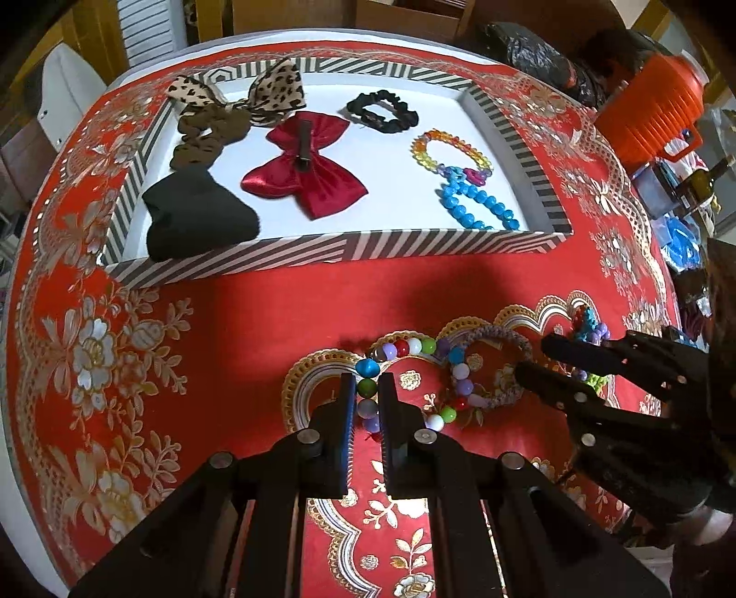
1. Measured from the camera, is point column 537, row 436 farther than point column 428, row 535? Reply YES or NO.
YES
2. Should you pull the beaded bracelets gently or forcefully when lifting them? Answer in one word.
Gently
3. Range to the red bow seen at column 306, row 168? Report lengths in centimetres.
17.0 centimeters
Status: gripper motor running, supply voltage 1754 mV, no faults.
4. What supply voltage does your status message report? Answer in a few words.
1754 mV
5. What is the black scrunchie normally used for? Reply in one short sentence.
It is used to tie back hair.
6. depth of point column 397, row 420
Report lengths in centimetres.
8.6 centimeters
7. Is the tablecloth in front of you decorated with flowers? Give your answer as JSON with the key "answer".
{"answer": "yes"}
